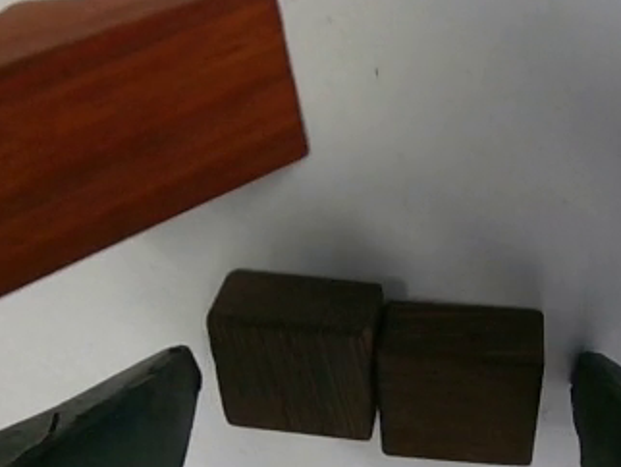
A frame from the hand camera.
If each object's y is its pixel distance from the top edge of the image, which is farther from zero, the reddish-brown block at <78, 120> or the dark brown cube at <292, 338>?

The dark brown cube

Along the camera's left-right direction, which way would the dark brown cube at <292, 338> have to move to get farther from the reddish-brown block at <78, 120>: right or left?

Right

Would taping a card over the right half of the image leave the reddish-brown block at <78, 120> mostly uncovered?

Yes

